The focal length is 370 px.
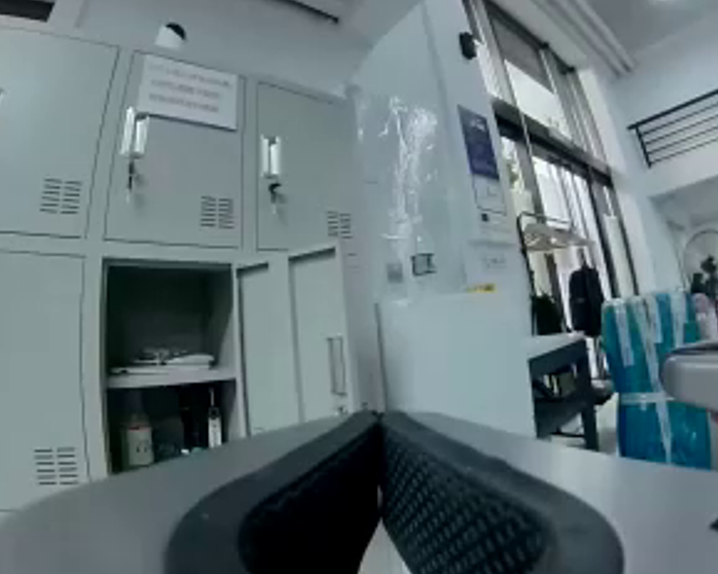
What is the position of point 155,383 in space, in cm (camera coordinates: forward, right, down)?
(64.5, -37.1, 18.5)

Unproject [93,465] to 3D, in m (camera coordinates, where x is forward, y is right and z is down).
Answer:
(0.519, -0.425, 0.300)

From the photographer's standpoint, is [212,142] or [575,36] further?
[575,36]

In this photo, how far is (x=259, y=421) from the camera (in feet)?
2.26

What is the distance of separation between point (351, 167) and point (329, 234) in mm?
202

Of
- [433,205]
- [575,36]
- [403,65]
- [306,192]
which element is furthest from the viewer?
[575,36]

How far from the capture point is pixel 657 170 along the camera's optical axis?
4.79 m

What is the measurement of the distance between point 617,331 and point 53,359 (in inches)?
70.59

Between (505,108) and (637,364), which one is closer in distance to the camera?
(637,364)

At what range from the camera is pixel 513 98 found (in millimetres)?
3167

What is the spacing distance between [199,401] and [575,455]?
0.85m

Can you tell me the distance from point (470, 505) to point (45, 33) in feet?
3.07

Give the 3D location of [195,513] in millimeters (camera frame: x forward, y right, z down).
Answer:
(64, -31, 44)

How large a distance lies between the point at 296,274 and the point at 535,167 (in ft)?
10.62

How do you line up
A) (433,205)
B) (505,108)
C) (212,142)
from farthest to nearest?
(505,108)
(433,205)
(212,142)

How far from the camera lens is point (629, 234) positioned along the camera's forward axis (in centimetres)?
458.3

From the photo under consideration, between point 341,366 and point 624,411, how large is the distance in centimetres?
144.2

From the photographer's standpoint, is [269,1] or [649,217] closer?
[269,1]

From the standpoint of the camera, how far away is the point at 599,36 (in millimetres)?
4503

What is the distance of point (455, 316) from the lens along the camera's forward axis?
960mm

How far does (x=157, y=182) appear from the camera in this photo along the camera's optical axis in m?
0.64

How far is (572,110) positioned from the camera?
4.53m

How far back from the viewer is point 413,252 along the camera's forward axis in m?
1.03
